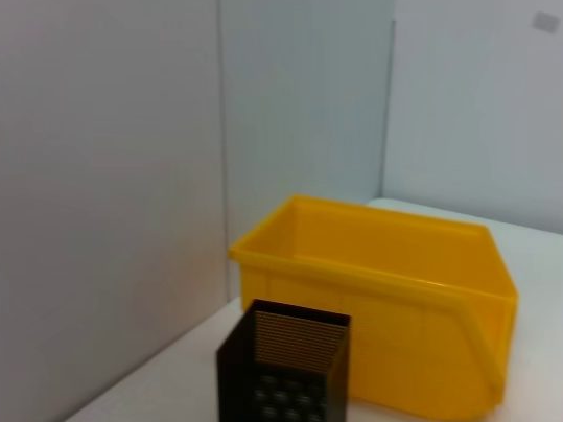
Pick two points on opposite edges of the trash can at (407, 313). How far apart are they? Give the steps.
Actual size ≈ 23.5 cm
Edges: (240, 286), (512, 331)
Size in the image = sqrt((512 - 240)^2 + (331 - 286)^2) = 276 px
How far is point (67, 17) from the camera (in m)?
0.429
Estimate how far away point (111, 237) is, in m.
0.503
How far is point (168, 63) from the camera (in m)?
0.521
